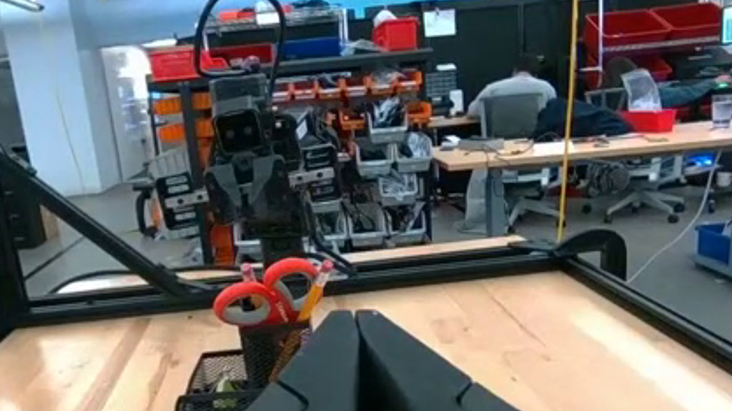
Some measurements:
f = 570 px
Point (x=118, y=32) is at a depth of 4.7 m.
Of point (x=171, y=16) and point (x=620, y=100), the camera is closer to point (x=620, y=100).
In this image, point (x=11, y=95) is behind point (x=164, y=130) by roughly 2.1 m.
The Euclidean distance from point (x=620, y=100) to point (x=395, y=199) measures 1.4 m.
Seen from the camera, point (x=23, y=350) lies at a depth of 0.6 m.
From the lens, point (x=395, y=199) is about 2.3 m away.
